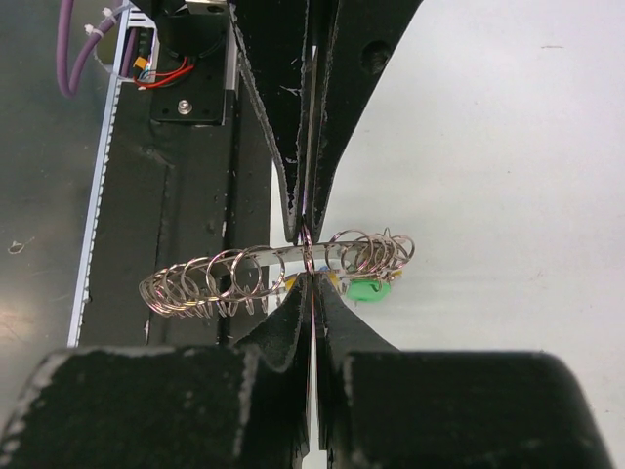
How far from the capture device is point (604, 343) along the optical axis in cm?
35.0

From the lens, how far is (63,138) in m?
0.379

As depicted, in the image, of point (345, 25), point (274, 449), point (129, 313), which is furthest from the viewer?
point (129, 313)

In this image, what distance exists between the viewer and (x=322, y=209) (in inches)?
5.77

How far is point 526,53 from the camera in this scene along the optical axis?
1.398 feet

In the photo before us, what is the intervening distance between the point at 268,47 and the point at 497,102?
386 millimetres

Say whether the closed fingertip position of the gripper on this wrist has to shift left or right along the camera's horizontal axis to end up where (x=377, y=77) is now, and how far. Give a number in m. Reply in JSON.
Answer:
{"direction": "right", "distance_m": 0.018}

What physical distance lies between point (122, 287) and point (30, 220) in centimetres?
11.3

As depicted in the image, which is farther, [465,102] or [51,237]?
[465,102]

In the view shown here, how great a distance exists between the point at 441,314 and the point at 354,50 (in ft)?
0.974

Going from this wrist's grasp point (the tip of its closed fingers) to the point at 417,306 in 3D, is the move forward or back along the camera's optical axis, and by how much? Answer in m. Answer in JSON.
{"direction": "forward", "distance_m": 0.201}

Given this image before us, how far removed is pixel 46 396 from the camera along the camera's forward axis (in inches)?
1.26

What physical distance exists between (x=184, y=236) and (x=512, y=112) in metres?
0.363

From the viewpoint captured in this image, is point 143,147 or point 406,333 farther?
point 143,147

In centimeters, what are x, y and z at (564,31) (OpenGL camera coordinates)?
(28.6, 23.7, -43.6)

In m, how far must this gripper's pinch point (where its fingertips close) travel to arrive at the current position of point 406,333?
0.222

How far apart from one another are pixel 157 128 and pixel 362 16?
34.3 centimetres

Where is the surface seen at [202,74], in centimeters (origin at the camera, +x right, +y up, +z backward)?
(-11.9, 16.9, -39.6)

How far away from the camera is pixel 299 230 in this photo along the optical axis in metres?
0.156

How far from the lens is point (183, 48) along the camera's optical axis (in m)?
0.379

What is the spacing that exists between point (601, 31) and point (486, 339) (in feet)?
1.263

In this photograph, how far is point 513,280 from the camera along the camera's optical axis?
36.1 centimetres

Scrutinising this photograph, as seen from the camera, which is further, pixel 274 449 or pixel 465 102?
pixel 465 102

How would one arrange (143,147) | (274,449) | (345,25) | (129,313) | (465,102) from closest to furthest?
(274,449) → (345,25) → (129,313) → (143,147) → (465,102)

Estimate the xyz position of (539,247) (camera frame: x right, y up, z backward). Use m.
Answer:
(0.218, -0.011, -0.370)

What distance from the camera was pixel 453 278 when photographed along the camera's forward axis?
359mm

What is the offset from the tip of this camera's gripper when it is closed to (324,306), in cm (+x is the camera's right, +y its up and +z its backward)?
(0.3, -0.2, 4.5)
